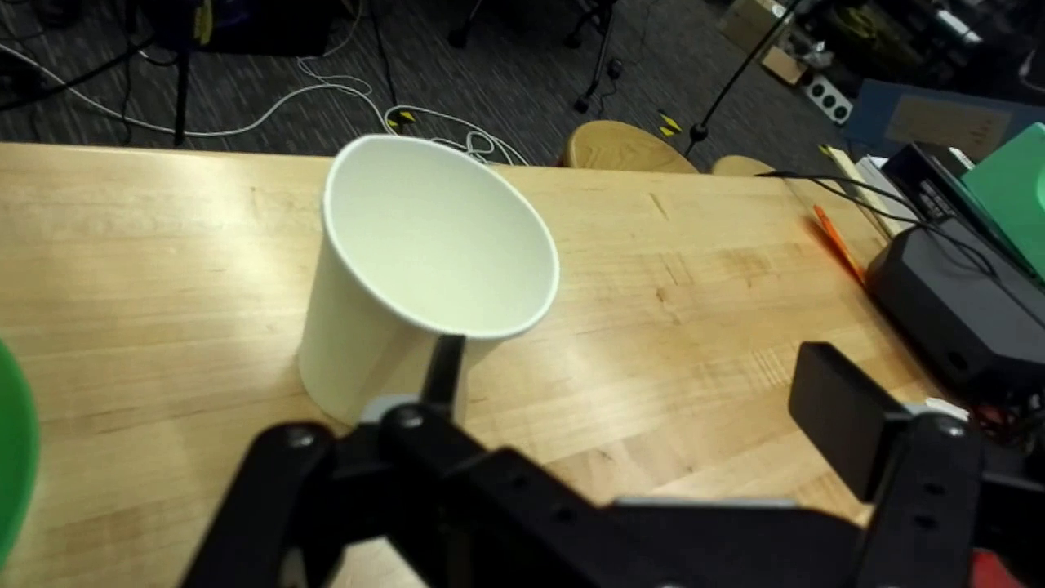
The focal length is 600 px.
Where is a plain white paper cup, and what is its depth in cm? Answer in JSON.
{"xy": [348, 342], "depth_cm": 18.9}
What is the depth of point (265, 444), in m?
0.102
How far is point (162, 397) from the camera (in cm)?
20.9
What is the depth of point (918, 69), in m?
3.714
